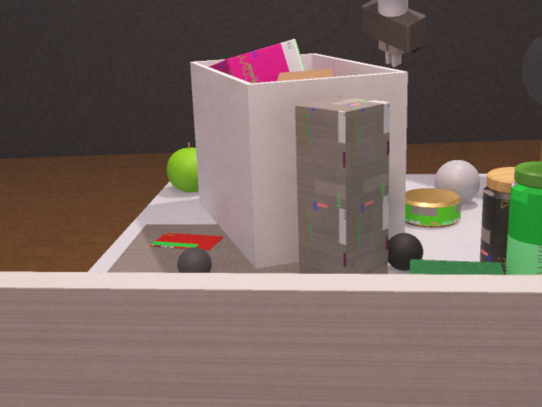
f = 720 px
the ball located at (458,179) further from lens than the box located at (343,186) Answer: Yes
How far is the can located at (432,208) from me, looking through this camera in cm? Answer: 97.4
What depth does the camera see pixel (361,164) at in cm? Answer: 76.0
